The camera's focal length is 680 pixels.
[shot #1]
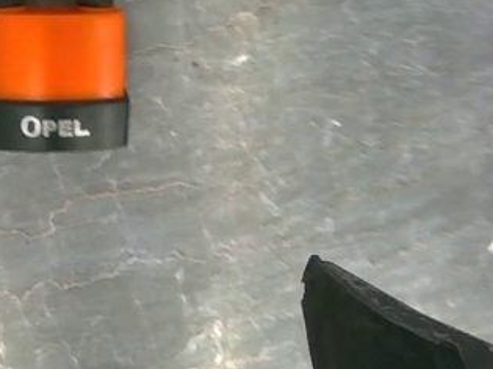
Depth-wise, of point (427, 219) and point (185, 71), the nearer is point (185, 71).
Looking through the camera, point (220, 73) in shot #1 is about 23 cm away.
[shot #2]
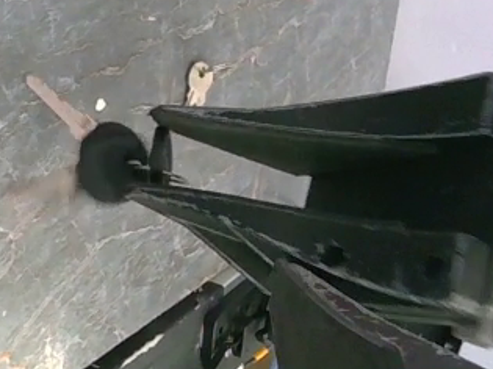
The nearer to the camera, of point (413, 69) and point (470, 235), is point (470, 235).
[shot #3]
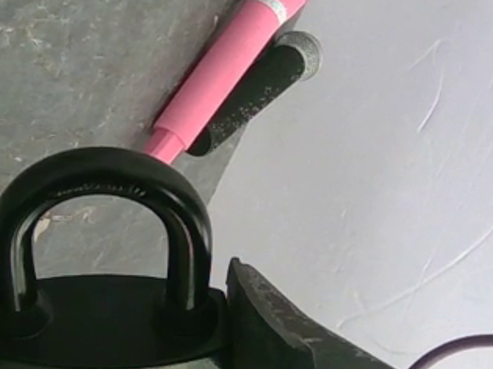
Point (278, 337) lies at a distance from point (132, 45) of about 35 cm.
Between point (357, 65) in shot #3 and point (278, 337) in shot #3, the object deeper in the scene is point (357, 65) in shot #3.
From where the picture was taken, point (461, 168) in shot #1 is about 27 cm away.
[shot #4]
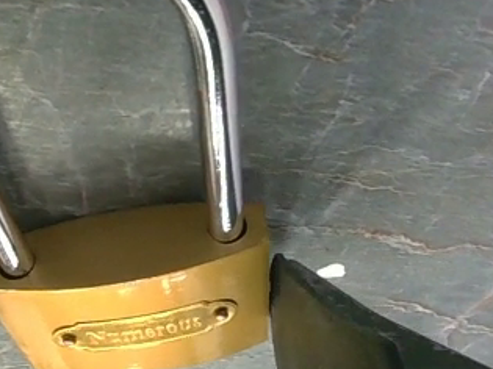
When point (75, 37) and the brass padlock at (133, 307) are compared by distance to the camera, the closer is point (75, 37).
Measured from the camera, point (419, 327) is 21 cm away.
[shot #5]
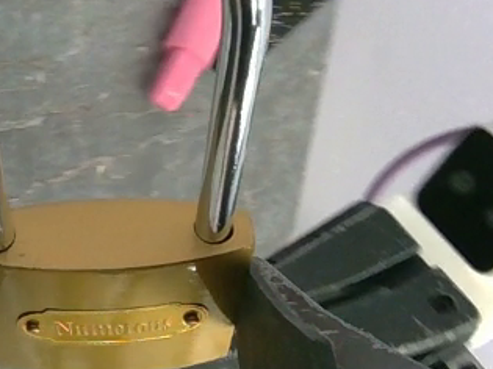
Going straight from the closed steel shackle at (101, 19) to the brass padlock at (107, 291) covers 29 cm.
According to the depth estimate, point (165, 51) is 43 cm from the camera.
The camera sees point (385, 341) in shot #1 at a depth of 11 cm.
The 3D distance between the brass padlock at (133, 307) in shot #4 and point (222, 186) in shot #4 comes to 3 cm.
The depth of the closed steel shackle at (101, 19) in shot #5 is 38 cm.
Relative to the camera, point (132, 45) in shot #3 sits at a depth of 42 cm.
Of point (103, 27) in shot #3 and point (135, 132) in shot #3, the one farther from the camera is point (135, 132) in shot #3.
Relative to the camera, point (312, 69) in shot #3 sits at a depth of 70 cm.
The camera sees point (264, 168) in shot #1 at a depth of 25 cm.
